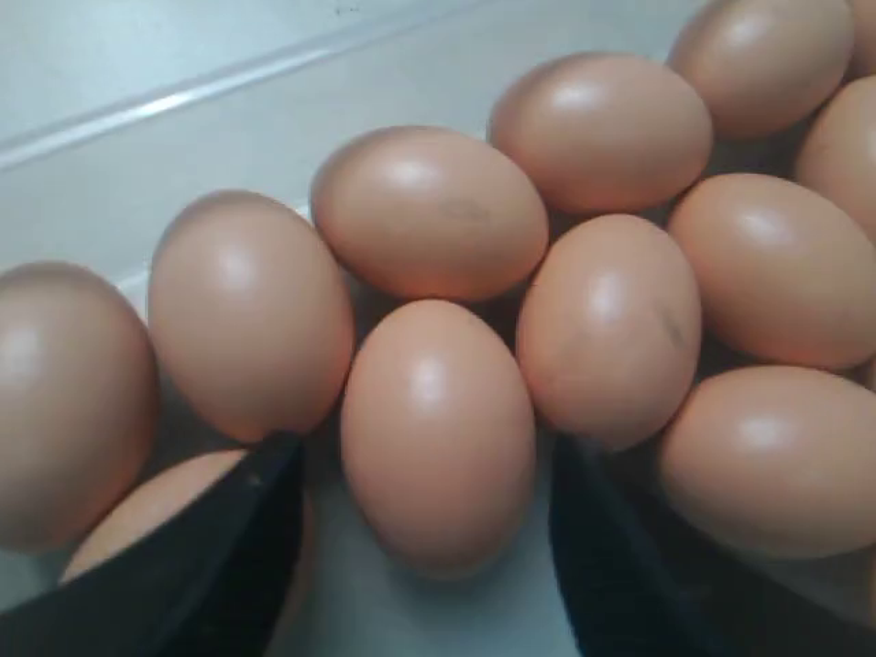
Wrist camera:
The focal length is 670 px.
remaining gripper advance to the brown oval egg at (427, 212) (cm)? Tell me briefly.
Roughly 4.7 cm.
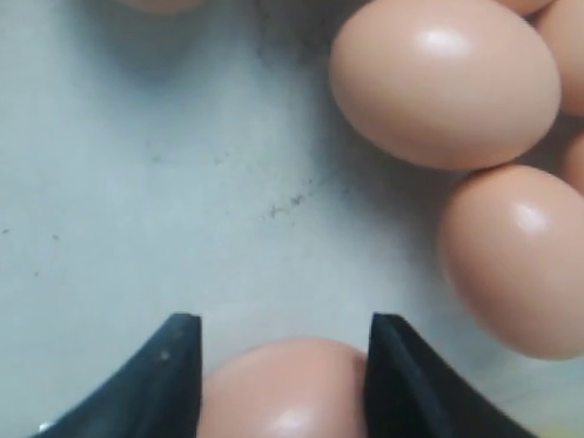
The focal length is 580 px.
remaining gripper advance to the brown oval egg at (529, 255) (cm)? Tell me briefly.
Roughly 2.0 cm.
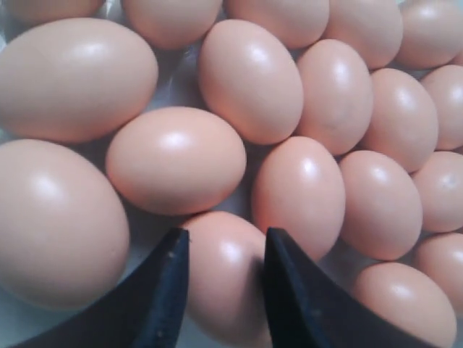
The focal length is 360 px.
remaining gripper advance to the brown oval egg at (249, 79) (cm)? Tell me briefly.
Roughly 4.3 cm.
